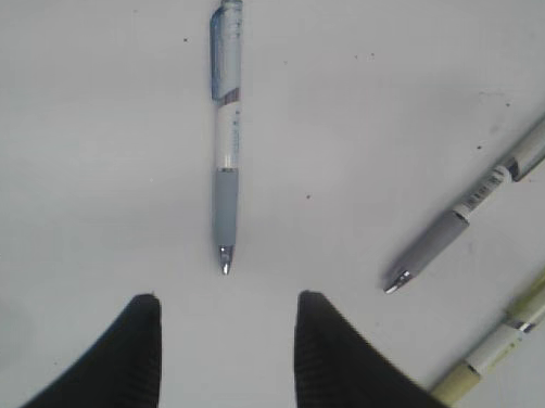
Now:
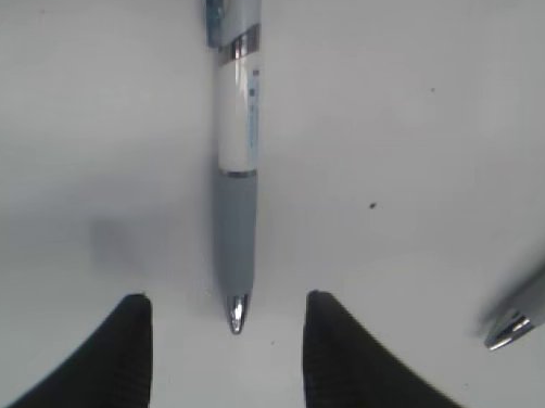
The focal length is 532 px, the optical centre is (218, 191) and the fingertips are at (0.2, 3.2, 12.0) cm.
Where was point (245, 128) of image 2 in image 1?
[231, 142]
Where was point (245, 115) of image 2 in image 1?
[231, 135]
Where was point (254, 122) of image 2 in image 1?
[236, 140]
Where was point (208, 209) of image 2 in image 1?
[210, 195]
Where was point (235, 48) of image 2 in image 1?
[226, 99]
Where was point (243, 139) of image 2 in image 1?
[231, 149]
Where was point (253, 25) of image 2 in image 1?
[236, 88]
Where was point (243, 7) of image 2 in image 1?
[232, 76]
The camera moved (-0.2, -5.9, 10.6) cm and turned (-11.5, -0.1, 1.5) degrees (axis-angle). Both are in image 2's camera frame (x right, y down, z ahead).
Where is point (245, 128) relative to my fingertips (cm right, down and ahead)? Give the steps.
Match in image 1: (231, 142)
Lens distortion: small
With the camera's turn undone = (231, 142) rotated by (11.5, 0.1, -1.5) degrees = (230, 30)
Shift in y = 30 - 128 = -98 px
Pixels from centre = 30 - 191 = -161 px
Depth = (focal length × move down - pixels from centre × move ahead) / shift = (532 × (-5.9) - (-161) × 10.6) / (-98) = (-3138.8 - (-1706.6)) / (-98) = -1432.2 / (-98) = 14.6 cm
Right of the camera = (x - centre x) × depth / focal length = (245 - 218) × 14.6 / 532 = 0.7 cm
Down from the camera = (y - centre y) × depth / focal length = (128 - 191) × 14.6 / 532 = -1.7 cm
From the fingertips = (right, down, depth) - fingertips = (0.7, -1.7, 14.6) - (0.2, 3.2, 12.0) = (0.5, -4.9, 2.6) cm
Between the fingers? no
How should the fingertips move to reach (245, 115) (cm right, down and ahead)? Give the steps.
Match in image 1: (231, 135)
Lens distortion: small
With the camera's turn undone = (231, 135) rotated by (11.5, 0.1, -1.5) degrees = (230, 23)
Shift in y = 23 - 115 = -92 px
Pixels from centre = 23 - 191 = -168 px
Depth = (focal length × move down - pixels from centre × move ahead) / shift = (532 × (-5.9) - (-168) × 10.6) / (-92) = (-3138.8 - (-1780.8)) / (-92) = -1358 / (-92) = 14.8 cm
Right of the camera = (x - centre x) × depth / focal length = (245 - 218) × 14.8 / 532 = 0.8 cm
Down from the camera = (y - centre y) × depth / focal length = (115 - 191) × 14.8 / 532 = -2.1 cm
From the fingertips = (right, down, depth) - fingertips = (0.8, -2.1, 14.8) - (0.2, 3.2, 12.0) = (0.6, -5.3, 2.8) cm
Between the fingers? no
